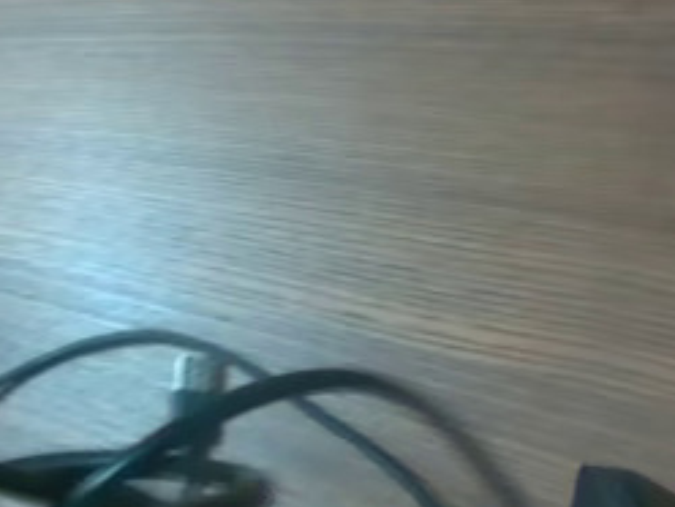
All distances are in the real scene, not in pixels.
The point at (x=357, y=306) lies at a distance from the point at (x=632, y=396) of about 3.4in.
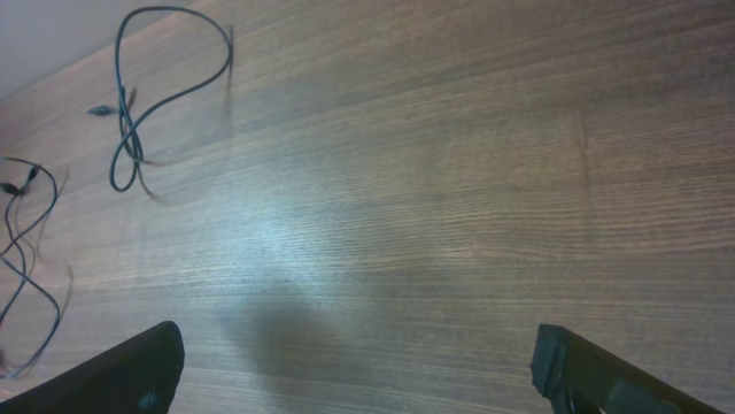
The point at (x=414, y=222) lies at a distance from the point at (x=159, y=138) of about 13.9in.
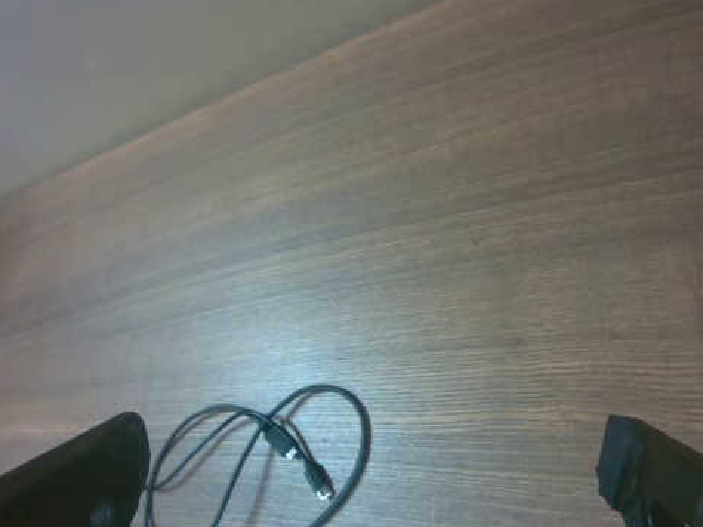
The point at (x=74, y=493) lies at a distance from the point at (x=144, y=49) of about 22.4in.
